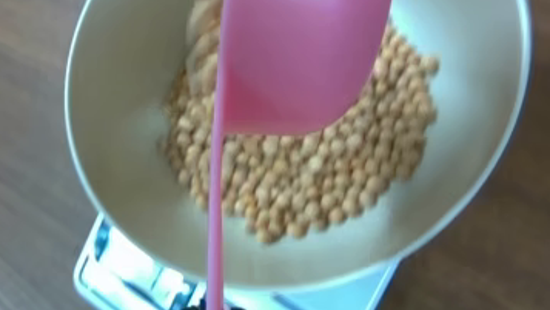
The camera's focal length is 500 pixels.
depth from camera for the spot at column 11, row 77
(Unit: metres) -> roughly 0.343 m
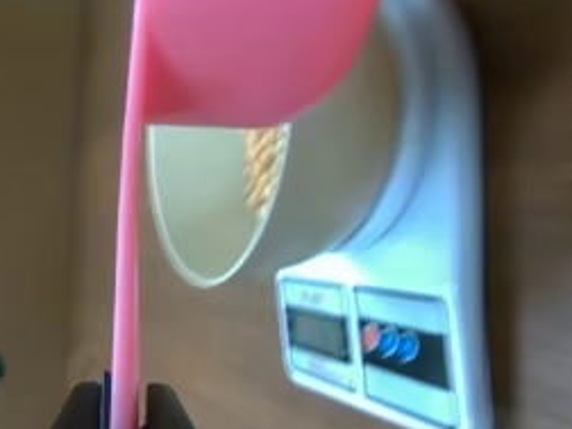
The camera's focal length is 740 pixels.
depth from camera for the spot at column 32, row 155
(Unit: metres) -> roughly 1.086 m
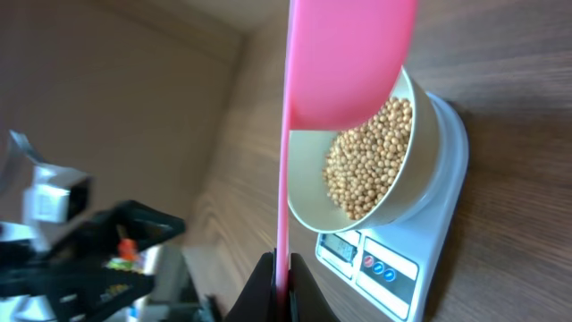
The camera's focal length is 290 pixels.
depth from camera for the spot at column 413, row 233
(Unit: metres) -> roughly 0.260 m
